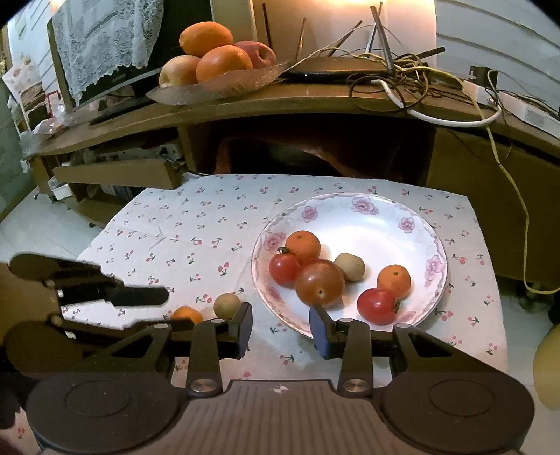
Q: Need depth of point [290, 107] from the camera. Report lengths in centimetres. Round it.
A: 31 centimetres
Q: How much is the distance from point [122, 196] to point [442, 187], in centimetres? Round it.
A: 85 centimetres
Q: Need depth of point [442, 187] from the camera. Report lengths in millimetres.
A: 324 millimetres
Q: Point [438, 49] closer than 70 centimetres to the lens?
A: Yes
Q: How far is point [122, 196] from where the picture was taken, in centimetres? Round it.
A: 71 centimetres
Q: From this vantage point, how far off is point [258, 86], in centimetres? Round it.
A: 34 centimetres
